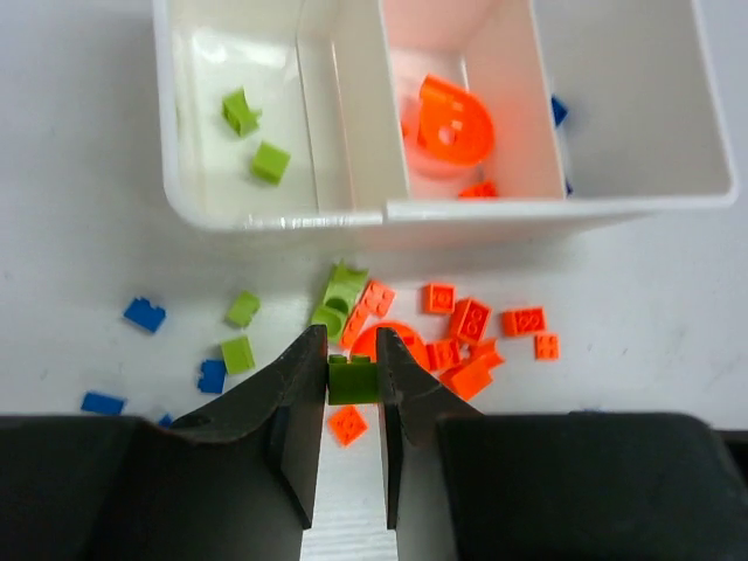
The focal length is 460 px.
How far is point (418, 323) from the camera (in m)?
0.262
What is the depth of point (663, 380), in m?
0.325
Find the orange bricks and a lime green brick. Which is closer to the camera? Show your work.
Orange bricks: pixel (472, 320), depth ≈ 26.2 cm
Lime green brick: pixel (353, 381), depth ≈ 12.7 cm
Compare the depths: 12.7 < 26.2
Closer to the camera: lime green brick
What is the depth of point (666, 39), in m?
0.252
